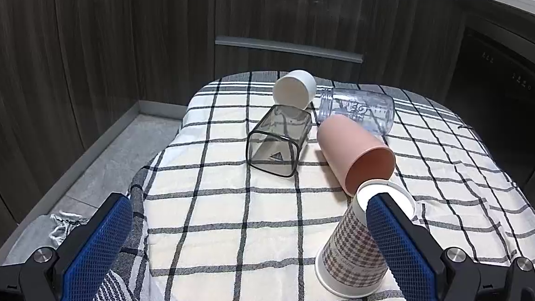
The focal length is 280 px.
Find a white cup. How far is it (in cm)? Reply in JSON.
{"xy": [293, 88], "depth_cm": 48.4}
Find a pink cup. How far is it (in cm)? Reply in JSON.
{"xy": [353, 151], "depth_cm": 30.9}
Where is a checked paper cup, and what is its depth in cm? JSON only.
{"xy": [353, 252], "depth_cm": 19.4}
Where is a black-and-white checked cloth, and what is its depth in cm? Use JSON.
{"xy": [243, 217], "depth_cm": 29.5}
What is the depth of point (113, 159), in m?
1.092
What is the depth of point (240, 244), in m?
0.262
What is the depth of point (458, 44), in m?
0.898
